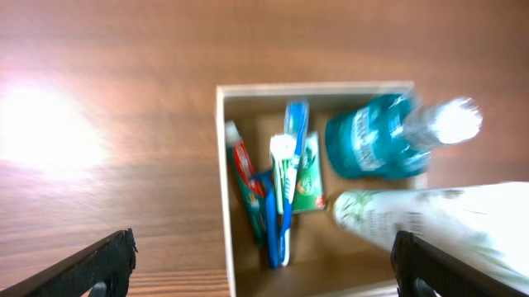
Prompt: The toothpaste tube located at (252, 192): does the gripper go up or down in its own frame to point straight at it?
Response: Down.

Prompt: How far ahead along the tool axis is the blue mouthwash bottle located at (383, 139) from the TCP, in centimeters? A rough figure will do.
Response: 14 centimeters.

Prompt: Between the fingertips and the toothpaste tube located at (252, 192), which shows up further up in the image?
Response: The toothpaste tube located at (252, 192).

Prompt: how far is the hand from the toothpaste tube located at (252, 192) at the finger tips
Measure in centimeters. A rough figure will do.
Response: 21 centimeters.

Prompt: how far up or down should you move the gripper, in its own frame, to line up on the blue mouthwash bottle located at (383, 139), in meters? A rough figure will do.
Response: 0.02 meters down.

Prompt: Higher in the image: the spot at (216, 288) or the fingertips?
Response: The fingertips.

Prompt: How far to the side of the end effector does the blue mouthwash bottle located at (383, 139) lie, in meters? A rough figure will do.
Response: 0.10 meters right.

